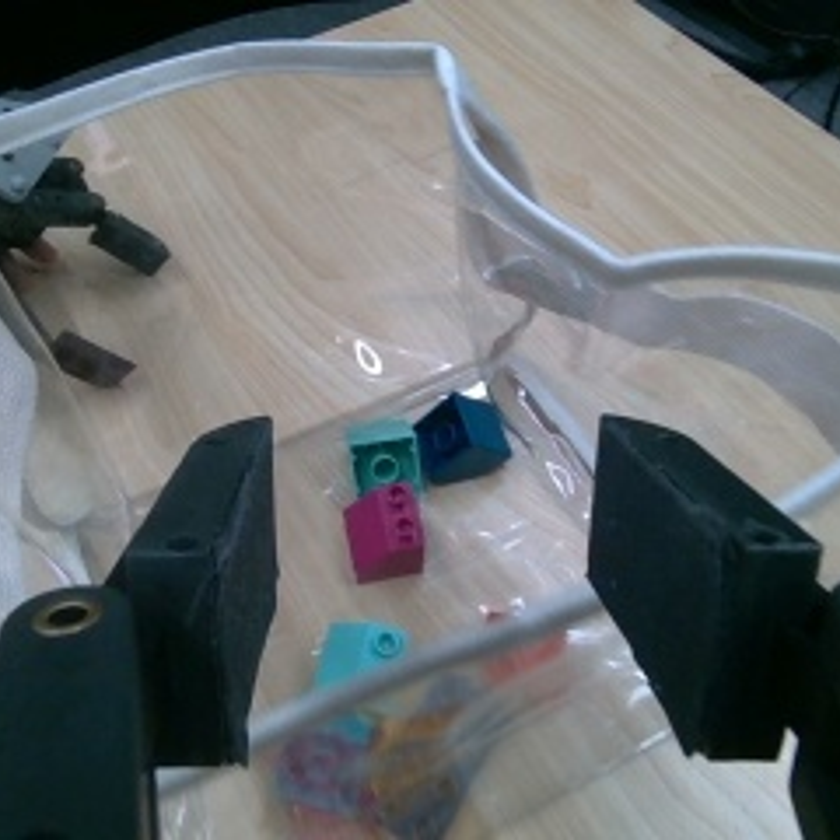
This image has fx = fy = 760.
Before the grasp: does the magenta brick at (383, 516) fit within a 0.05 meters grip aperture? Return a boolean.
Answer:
True
